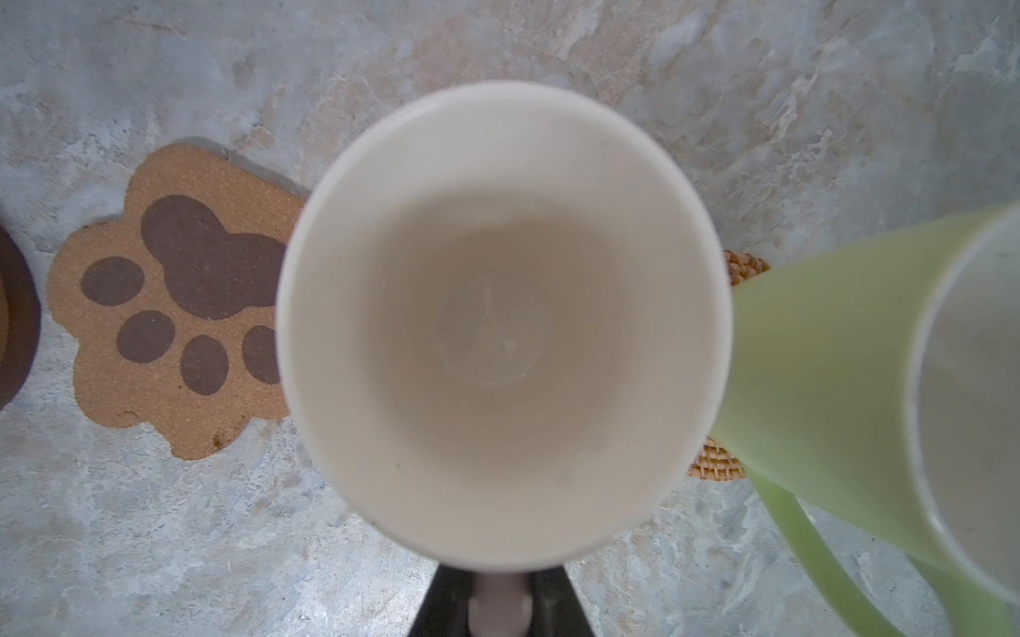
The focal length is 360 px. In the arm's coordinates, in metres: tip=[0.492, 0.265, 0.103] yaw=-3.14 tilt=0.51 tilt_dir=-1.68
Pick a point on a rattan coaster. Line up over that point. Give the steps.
Rattan coaster: at (717, 465)
Going straight down, the gripper lands at: (496, 542)
Offset right in the picture ≈ 0.118 m
Offset up in the picture ≈ -0.005 m (measured in the arm's xy plane; from this camera angle, the point appears above the landing spot)
Picture right, in the arm's axes = (cos(yaw), sin(yaw)) = (cos(-3.14), sin(-3.14)) = (-1.000, -0.002)
Picture up, in the arm's axes = (-sin(yaw), cos(yaw)) = (0.002, -1.000)
Move = offset right · picture right + offset up · picture up = 0.118 · (-1.000, -0.002) + (-0.005) · (0.002, -1.000) = (-0.118, 0.005) m
New position = tip + move = (0.492, 0.265) + (-0.118, 0.005) = (0.374, 0.270) m
Length of the move = √((-0.118)² + 0.005²) = 0.118 m
Lined up before moving (within 0.02 m)? 0.118 ≥ 0.02, so no
